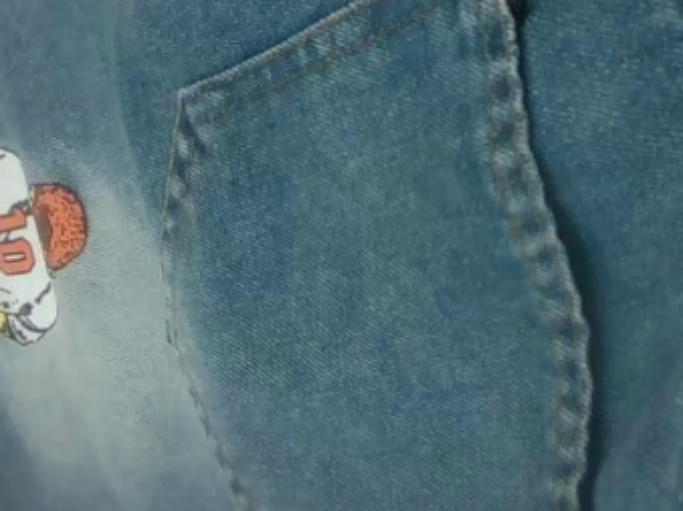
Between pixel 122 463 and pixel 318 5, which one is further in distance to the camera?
pixel 122 463

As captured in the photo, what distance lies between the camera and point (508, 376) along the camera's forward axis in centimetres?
23.1

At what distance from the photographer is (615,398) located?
21.3 cm

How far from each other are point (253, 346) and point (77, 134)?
87 mm

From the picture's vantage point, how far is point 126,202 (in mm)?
326

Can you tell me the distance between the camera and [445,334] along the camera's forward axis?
242 mm

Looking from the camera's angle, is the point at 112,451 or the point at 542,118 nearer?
the point at 542,118

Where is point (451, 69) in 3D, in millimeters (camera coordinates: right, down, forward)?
(20, -35, 227)

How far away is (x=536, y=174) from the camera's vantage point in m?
0.22

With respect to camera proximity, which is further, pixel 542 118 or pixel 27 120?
pixel 27 120

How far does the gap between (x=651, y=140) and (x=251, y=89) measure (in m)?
0.11

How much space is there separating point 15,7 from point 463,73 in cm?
17.4

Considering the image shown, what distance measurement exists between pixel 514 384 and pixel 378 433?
44 mm

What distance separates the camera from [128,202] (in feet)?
1.07

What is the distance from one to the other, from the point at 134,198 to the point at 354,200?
0.289 ft

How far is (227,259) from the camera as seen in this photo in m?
0.29

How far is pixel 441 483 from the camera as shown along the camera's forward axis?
0.25 meters

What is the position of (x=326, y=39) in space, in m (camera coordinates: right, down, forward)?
(-0.003, -0.045, 0.253)

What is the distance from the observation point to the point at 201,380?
316mm

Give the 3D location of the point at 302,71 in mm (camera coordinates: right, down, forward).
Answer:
(-8, -39, 261)

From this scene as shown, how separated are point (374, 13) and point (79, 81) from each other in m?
0.12
